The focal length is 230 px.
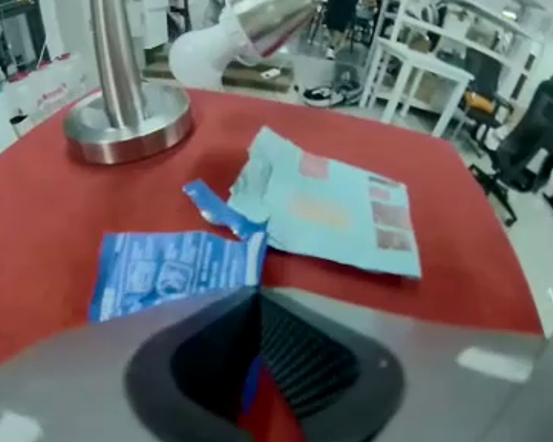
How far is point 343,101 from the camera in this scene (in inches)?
83.73

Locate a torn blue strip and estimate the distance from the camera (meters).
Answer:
[212,201], 0.169 meters

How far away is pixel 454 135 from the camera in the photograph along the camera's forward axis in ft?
7.113

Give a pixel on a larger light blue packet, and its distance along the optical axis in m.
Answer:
[336,214], 0.175 m

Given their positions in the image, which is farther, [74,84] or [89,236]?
[74,84]

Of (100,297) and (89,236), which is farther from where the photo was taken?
(89,236)

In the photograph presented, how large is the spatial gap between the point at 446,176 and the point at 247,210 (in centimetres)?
25.0

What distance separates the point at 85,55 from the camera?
4.488 ft

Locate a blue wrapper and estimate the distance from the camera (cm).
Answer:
(166, 269), 13.5 cm

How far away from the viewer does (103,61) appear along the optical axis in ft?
0.478

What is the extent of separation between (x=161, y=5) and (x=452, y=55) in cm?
314.2

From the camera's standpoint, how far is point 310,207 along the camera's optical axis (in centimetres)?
17.5

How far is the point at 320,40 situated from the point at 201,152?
4163 millimetres

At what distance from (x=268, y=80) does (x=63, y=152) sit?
240.6 centimetres

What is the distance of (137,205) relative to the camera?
0.538 feet

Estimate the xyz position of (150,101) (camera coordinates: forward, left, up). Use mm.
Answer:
(211, 140, 130)

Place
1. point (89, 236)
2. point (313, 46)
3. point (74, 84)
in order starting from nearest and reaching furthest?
point (89, 236), point (74, 84), point (313, 46)

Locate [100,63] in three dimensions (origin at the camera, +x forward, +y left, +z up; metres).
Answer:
(0.147, 0.166, 0.142)

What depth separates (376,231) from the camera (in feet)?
0.565

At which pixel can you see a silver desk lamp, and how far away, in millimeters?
(127, 97), 176 millimeters

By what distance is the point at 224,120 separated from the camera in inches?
10.11
